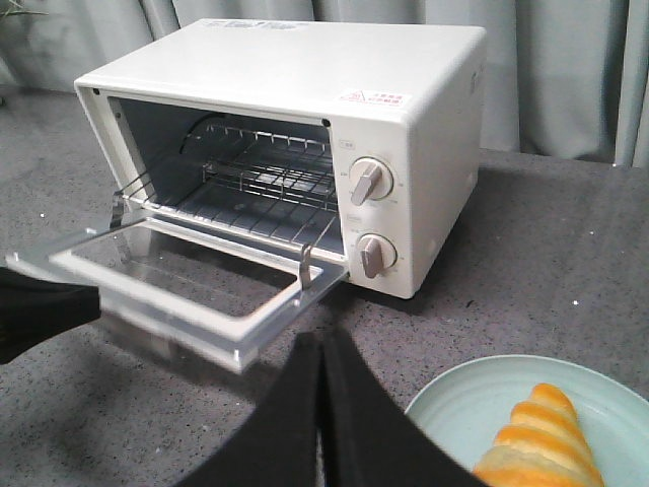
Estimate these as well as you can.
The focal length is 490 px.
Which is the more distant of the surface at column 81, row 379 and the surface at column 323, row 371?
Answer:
surface at column 81, row 379
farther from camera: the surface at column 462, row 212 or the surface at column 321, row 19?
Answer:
surface at column 321, row 19
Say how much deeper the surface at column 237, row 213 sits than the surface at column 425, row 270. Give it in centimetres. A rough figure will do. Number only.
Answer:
12
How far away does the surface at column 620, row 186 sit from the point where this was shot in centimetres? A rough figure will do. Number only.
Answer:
58
